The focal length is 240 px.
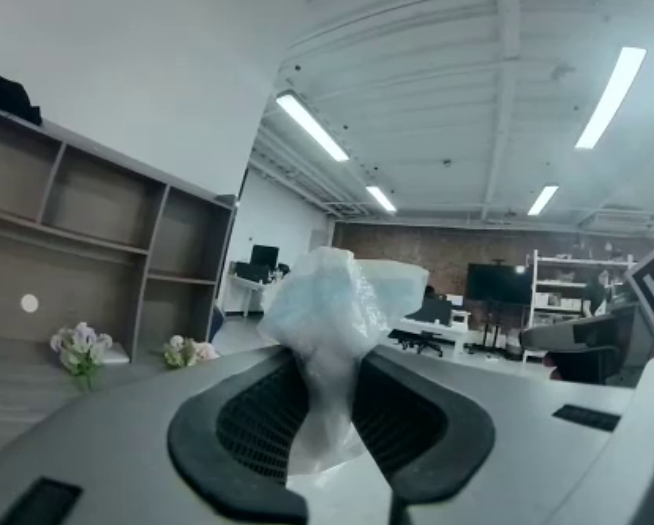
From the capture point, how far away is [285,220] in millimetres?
5032

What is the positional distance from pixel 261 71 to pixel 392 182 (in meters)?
3.48

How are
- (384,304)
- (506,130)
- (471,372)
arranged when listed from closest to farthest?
1. (471,372)
2. (384,304)
3. (506,130)

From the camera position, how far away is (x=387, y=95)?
2001 mm

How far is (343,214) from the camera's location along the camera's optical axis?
569.9 cm

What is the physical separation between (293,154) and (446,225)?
11.350 ft

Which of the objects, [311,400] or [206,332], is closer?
[311,400]

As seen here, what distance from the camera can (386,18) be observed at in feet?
3.81

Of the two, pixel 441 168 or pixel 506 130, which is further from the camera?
pixel 441 168

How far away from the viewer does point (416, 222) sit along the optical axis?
5027 mm

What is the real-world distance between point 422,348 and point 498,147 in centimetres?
310.7

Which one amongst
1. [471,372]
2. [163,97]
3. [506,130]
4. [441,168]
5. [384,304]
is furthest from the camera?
[441,168]

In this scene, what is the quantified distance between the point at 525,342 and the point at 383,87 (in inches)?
96.76

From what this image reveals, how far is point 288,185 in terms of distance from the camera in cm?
453.6

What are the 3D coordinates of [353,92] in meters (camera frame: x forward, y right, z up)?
(2.048, 0.276, 1.724)

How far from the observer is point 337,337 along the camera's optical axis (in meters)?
0.10

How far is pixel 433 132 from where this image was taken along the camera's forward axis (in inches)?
94.78

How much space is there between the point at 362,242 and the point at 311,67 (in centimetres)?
434.1

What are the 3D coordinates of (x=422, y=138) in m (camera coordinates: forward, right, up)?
(2.575, 1.200, 1.503)

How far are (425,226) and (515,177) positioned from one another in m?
2.32

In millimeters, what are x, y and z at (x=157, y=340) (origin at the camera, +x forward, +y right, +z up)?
(767, -616, -307)

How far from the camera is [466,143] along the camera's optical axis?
7.994 ft

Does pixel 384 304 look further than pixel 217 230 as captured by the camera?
No
